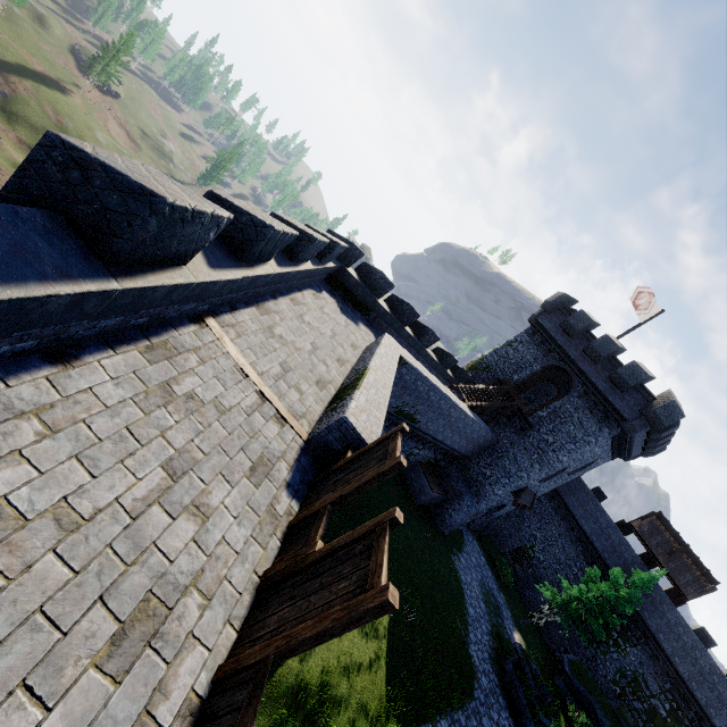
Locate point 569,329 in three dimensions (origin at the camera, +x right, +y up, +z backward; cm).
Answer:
(1512, 246, -2666)

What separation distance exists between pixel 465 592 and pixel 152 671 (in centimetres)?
2463

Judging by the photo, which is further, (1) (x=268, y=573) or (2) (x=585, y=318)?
(2) (x=585, y=318)

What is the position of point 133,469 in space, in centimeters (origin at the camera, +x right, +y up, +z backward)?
(-243, -112, -384)

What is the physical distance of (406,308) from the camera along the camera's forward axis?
62.4 ft

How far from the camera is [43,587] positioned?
2742 millimetres

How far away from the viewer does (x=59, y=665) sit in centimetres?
257

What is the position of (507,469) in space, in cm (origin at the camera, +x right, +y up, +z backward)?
(1033, -764, -2614)

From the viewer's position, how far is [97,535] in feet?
10.6

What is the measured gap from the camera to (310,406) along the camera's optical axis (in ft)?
26.2

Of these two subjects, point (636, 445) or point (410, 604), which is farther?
point (636, 445)

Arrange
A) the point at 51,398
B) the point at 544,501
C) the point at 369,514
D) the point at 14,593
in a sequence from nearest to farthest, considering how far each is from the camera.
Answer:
the point at 14,593 → the point at 51,398 → the point at 369,514 → the point at 544,501

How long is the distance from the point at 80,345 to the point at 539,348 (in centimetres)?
2936

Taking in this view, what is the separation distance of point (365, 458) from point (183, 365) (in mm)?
3081

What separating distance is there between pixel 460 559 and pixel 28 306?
2841 cm

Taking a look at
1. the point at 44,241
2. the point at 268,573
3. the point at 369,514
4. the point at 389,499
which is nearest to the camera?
the point at 44,241

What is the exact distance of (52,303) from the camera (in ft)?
10.2

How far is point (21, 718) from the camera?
2305mm

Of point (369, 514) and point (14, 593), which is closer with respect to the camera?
point (14, 593)

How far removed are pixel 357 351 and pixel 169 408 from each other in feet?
29.6

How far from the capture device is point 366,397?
809 centimetres

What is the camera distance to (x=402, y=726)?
1242cm

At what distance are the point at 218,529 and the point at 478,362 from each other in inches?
1120
